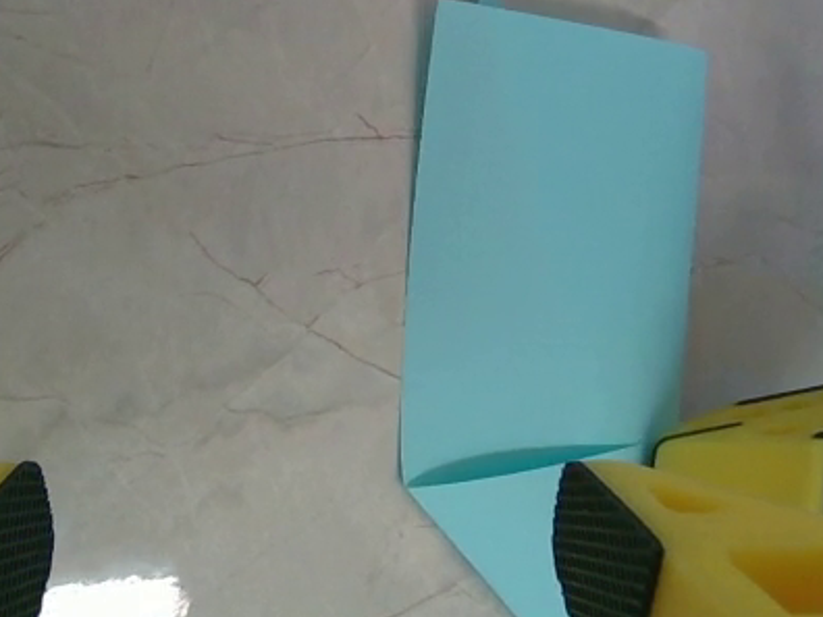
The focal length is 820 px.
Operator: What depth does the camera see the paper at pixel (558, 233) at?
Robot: about 19.2 centimeters
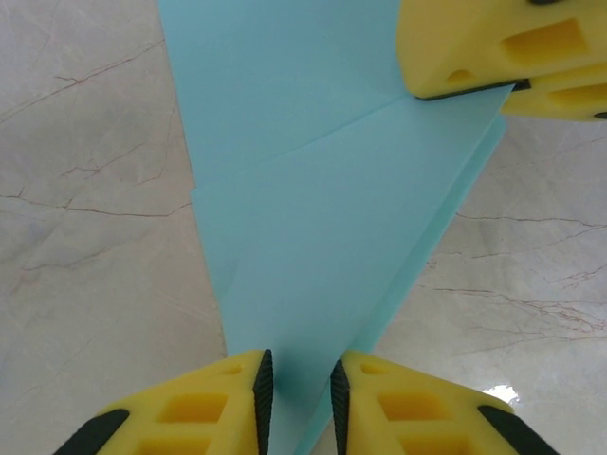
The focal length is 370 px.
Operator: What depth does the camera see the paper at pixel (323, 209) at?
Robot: about 10.9 centimeters
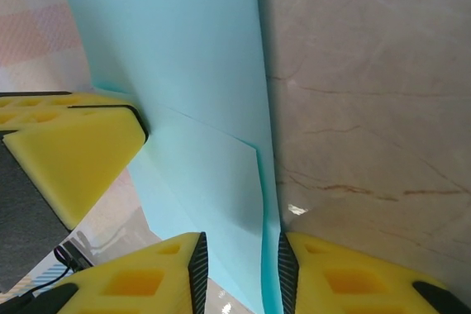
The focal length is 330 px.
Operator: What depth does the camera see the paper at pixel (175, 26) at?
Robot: about 8.3 centimeters
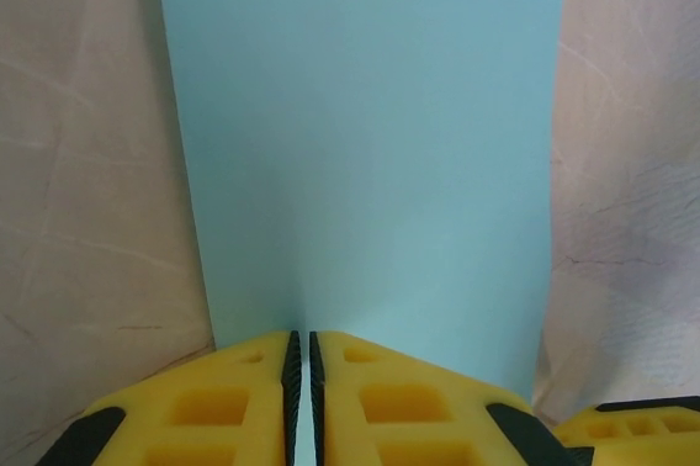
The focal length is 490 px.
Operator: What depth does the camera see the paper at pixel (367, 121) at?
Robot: about 8.9 centimeters
